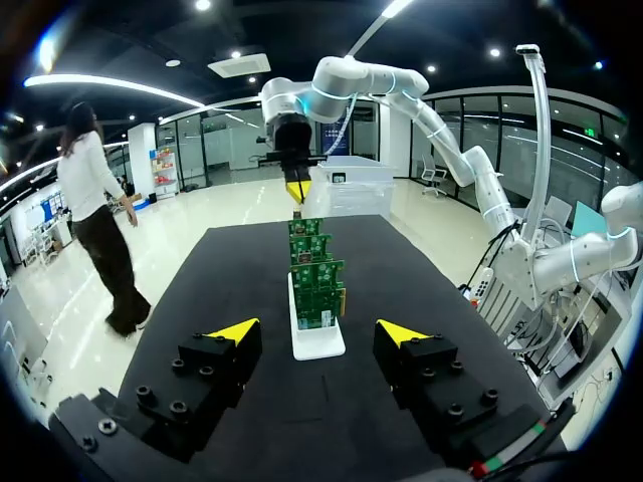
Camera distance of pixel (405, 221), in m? 2.916
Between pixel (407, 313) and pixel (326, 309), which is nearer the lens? pixel (326, 309)
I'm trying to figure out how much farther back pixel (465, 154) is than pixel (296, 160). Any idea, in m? 0.232
